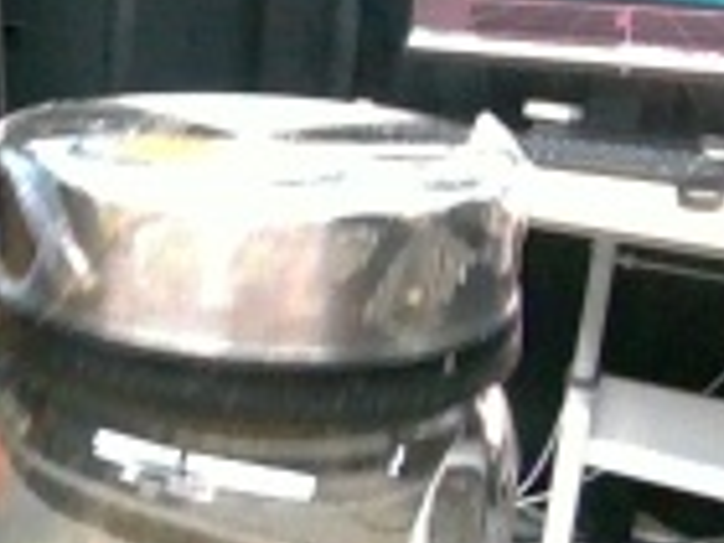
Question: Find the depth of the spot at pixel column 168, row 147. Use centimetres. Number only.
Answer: 9.9

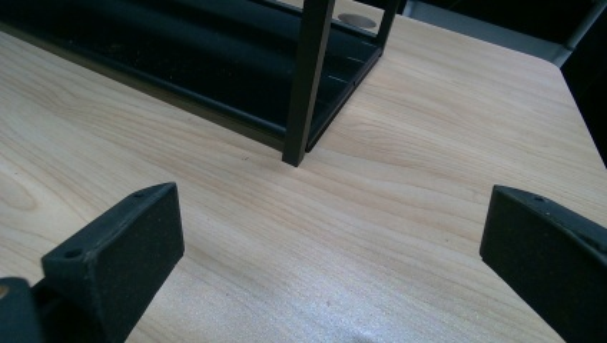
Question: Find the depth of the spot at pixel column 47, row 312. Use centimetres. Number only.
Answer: 5.4

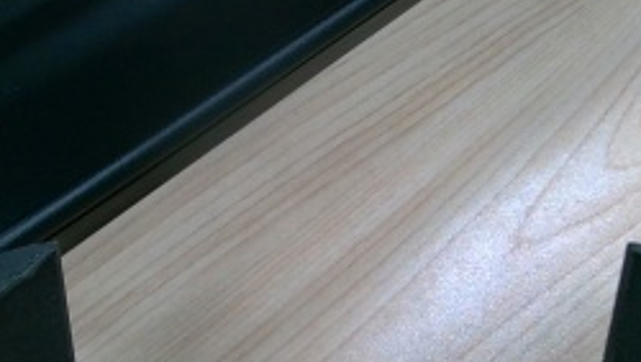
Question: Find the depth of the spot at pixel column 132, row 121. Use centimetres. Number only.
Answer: 24.8

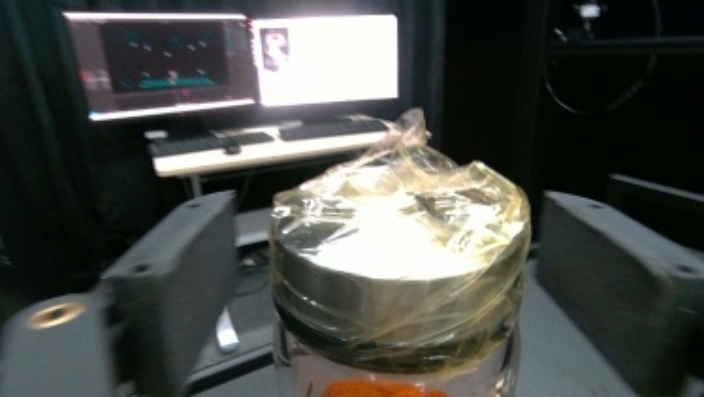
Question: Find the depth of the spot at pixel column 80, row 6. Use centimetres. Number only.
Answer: 172.4

